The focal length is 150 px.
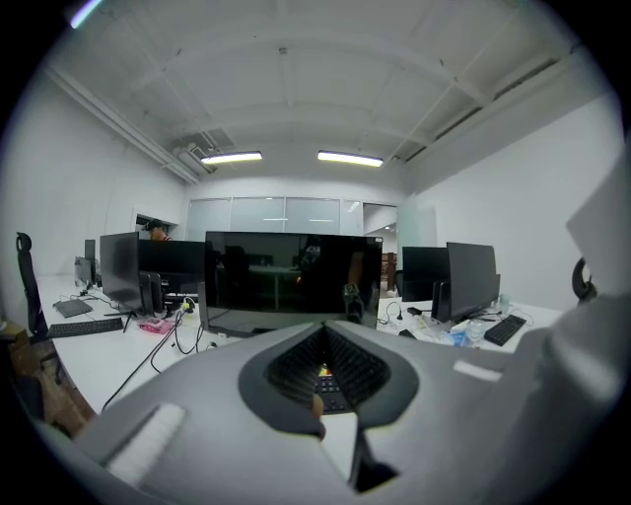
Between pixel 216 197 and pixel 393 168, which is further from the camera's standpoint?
pixel 393 168

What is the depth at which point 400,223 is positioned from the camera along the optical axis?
2.993 meters

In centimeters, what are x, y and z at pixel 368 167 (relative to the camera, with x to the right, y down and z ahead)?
(116.6, -197.3, 312.0)

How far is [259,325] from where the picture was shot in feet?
1.480

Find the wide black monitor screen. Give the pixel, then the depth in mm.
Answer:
(292, 281), 459 mm

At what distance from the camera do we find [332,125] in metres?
2.322

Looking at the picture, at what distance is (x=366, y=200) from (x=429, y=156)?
1725 millimetres

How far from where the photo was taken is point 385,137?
8.080 feet

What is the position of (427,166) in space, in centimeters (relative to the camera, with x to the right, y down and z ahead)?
(230.7, -180.3, 247.4)

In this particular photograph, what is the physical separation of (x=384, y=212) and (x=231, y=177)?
3597 millimetres

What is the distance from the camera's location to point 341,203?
9.976 ft

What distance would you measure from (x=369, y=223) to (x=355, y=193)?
73.1cm

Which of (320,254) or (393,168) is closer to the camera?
(320,254)

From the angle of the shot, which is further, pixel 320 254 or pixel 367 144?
pixel 367 144

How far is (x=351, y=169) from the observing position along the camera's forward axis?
3080mm

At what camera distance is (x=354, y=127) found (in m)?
2.331

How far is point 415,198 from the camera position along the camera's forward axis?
7.980 ft

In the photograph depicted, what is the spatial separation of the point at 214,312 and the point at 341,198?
3036 mm
